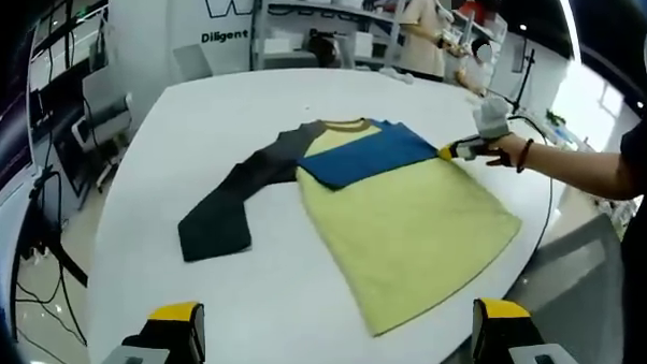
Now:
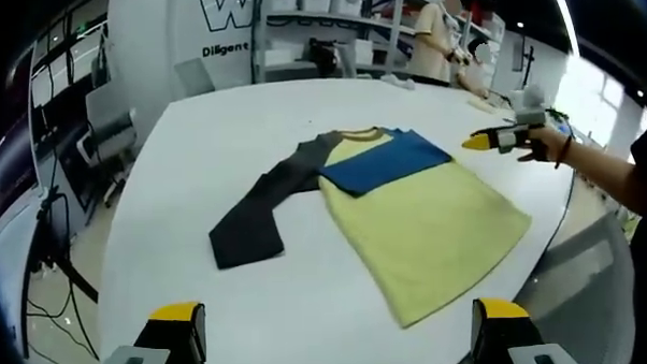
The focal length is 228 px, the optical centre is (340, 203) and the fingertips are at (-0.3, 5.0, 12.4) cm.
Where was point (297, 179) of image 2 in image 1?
[273, 170]
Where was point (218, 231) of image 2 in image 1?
[187, 222]
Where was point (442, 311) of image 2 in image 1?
[418, 319]
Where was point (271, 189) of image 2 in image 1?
[245, 180]
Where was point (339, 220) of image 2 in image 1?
[313, 215]
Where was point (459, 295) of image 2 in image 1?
[438, 303]
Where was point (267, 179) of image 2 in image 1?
[241, 169]
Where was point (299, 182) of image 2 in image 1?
[275, 172]
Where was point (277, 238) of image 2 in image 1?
[246, 231]
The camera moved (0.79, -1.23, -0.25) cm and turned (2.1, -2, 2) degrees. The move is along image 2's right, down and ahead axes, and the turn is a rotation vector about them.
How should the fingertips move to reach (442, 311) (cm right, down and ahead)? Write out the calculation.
In image 1: (418, 319)
Lens distortion: too large to triangulate
Depth by eye ≈ 21.8 cm
Right of the camera ≈ 11.5 cm
Down from the camera ≈ 12.3 cm
From the fingertips = (right, down, depth) - fingertips = (11.5, 12.3, 21.8) - (-0.3, 5.0, 12.4) = (11.8, 7.3, 9.4) cm
Between the fingers? no
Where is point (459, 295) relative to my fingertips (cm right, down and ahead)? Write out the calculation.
In image 1: (438, 303)
Lens distortion: too large to triangulate
Depth by eye ≈ 23.4 cm
Right of the camera ≈ 14.5 cm
Down from the camera ≈ 11.3 cm
From the fingertips = (right, down, depth) - fingertips = (14.5, 11.3, 23.4) - (-0.3, 5.0, 12.4) = (14.8, 6.3, 11.0) cm
Between the fingers? no
